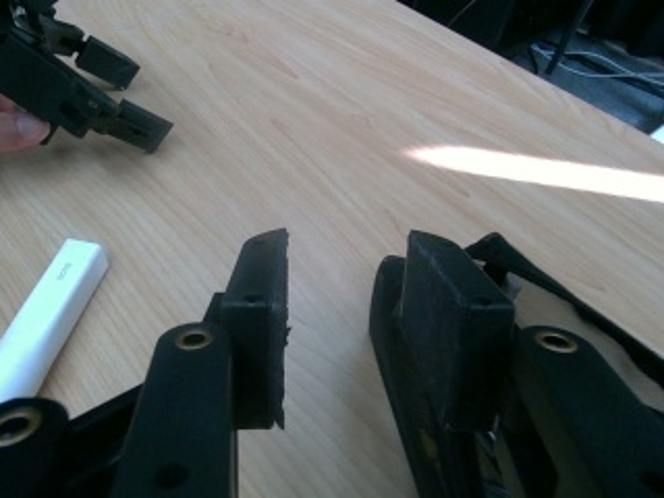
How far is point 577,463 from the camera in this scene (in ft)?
0.170

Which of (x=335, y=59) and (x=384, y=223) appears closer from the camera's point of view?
(x=384, y=223)

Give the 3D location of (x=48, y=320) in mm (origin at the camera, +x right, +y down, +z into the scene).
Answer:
(-128, 32, 194)

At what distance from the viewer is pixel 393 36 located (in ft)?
1.469

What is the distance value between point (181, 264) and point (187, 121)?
0.133 meters

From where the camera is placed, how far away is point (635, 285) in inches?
11.17

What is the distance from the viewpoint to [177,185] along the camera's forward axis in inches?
11.18

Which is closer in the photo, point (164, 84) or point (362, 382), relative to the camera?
point (362, 382)

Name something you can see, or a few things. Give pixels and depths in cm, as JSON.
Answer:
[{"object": "bar", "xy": [34, 320], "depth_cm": 19.2}]

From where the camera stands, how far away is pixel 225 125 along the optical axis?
1.079ft

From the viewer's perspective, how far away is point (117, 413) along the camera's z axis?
0.204ft

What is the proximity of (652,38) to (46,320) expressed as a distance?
2.160 m

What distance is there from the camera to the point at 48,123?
0.250 m

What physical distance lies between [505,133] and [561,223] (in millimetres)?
94

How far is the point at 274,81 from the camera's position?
14.70 inches

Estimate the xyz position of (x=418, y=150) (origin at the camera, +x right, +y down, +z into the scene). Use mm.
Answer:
(63, -73, 338)

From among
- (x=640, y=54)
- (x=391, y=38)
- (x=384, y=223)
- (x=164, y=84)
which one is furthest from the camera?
(x=640, y=54)

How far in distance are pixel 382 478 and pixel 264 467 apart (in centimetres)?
5.0
